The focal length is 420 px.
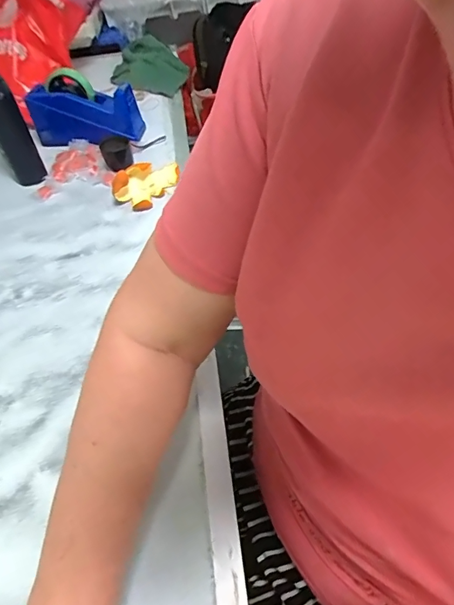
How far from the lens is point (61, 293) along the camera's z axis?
56.6 centimetres

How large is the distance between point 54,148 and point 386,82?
78.5 cm

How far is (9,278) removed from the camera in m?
0.59

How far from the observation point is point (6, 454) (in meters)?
0.43

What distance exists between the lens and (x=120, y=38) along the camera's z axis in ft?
3.99

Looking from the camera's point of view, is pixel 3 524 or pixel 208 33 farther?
pixel 208 33

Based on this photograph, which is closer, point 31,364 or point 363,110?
point 363,110

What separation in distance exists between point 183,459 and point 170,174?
47.6 centimetres

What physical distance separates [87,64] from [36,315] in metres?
0.87

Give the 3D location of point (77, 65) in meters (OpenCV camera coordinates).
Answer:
(-0.377, -0.597, 1.049)

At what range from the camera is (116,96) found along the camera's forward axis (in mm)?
760

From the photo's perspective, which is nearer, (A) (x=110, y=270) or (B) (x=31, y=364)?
(B) (x=31, y=364)

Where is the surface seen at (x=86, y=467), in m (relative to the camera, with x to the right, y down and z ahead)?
(-0.099, 0.116, 0.295)

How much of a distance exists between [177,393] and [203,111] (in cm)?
71.2

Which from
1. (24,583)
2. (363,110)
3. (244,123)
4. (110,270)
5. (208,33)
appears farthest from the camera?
(208,33)

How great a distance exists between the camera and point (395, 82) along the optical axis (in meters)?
0.17

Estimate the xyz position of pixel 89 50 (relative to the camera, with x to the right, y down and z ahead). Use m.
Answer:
(-0.385, -0.707, 1.170)

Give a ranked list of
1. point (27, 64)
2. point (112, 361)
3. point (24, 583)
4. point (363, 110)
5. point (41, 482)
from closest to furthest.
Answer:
point (363, 110), point (112, 361), point (24, 583), point (41, 482), point (27, 64)

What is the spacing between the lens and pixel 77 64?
1.06 m

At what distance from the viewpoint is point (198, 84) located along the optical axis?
3.366ft

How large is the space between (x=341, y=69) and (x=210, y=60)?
38.25 inches

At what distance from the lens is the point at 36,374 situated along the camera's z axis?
0.48 meters

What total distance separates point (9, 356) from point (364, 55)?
0.49 meters
